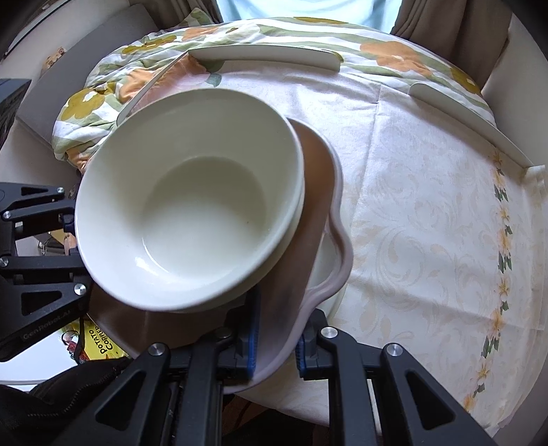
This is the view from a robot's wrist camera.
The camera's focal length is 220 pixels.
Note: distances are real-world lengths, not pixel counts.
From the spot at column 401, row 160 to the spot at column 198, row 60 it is 35.3 centimeters.
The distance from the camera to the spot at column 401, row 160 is 18.5 centimeters.
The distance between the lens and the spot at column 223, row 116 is 10.9 centimeters.
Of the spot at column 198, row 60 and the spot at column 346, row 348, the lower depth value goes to the spot at column 346, row 348.
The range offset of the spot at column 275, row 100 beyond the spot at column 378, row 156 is 4.1 centimeters.
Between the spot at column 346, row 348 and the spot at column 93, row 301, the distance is 13.0 centimeters.
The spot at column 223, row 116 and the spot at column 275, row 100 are 15.2 centimeters apart.
